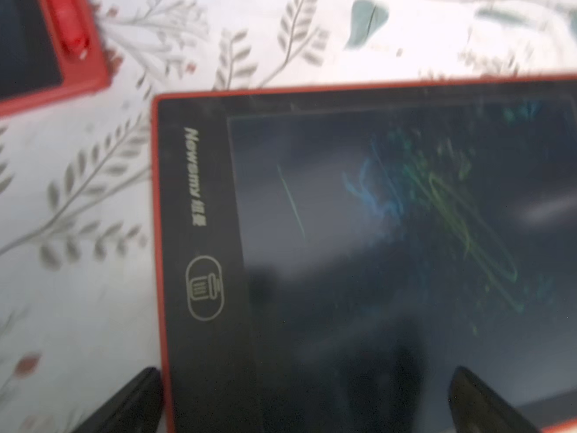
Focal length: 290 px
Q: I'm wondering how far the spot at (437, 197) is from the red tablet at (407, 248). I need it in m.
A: Just about 0.027 metres.
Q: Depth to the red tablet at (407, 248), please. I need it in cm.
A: Approximately 11.8 centimetres.
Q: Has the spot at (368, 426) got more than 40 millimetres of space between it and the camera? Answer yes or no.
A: Yes.
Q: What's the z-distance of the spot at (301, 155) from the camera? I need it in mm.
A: I'd say 122 millimetres.
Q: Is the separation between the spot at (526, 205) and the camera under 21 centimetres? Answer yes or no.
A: Yes.
